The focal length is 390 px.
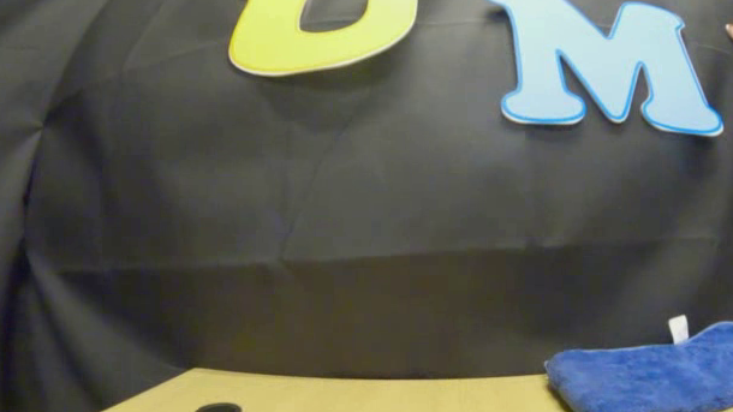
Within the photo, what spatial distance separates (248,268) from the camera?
51.6 cm

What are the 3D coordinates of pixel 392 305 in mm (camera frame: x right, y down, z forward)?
(31, 145, 478)

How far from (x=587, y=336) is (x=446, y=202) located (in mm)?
282

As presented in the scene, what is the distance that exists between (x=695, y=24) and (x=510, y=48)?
16.24 inches

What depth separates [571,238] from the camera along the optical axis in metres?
0.445

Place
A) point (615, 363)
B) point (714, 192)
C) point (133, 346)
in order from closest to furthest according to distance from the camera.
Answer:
point (615, 363)
point (714, 192)
point (133, 346)

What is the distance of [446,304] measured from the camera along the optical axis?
0.465 metres

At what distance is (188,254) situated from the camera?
20.97 inches

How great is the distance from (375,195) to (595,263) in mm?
310

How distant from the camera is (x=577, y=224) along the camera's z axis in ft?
1.465

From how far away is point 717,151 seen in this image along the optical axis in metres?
0.411

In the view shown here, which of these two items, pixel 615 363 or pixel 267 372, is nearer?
pixel 615 363

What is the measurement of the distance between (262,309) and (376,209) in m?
0.224

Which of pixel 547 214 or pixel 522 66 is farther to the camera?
pixel 522 66

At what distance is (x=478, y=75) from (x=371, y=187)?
0.793 feet

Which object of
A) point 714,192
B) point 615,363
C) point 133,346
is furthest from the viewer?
point 133,346

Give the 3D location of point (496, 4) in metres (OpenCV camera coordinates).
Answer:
(0.186, -0.395, 0.535)

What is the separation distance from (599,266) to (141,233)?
0.688 metres

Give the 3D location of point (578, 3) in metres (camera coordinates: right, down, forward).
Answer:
(0.327, -0.427, 0.508)

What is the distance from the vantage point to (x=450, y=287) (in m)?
0.467

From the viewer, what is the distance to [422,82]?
52.8cm

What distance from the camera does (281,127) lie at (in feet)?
1.785
